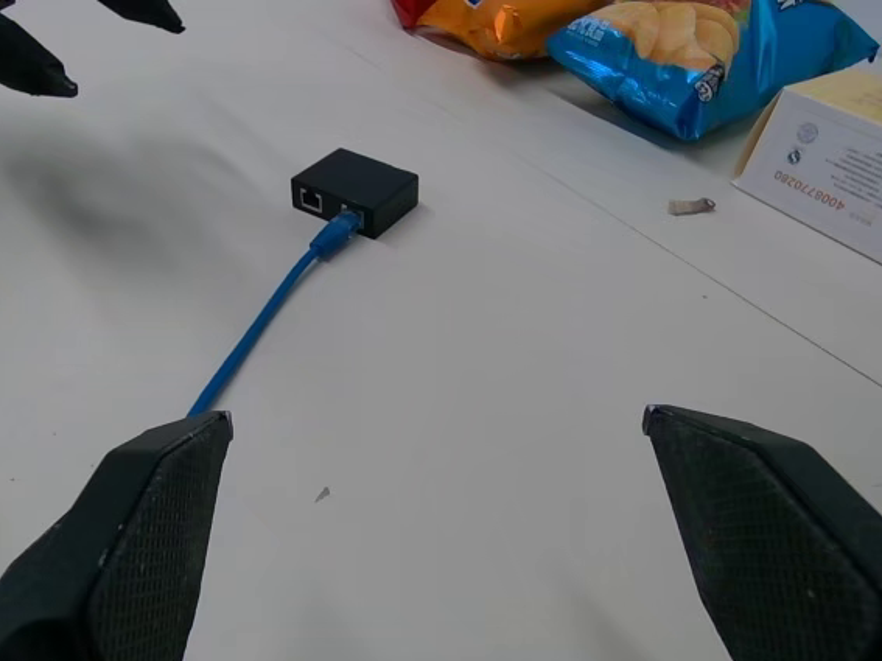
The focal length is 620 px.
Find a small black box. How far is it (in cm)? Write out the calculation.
Location: (352, 182)
Endpoints: (300, 173), (407, 211)
Span in the image = sqrt((407 - 300)**2 + (211 - 173)**2) = 114 px
Actual span ~ 6.1 cm
Depth = focal length * actual span / span in the image = 620 * 6.1 / 114 = 33.2 cm
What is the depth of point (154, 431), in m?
0.089
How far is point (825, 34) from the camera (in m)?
0.404
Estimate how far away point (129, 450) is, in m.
0.078
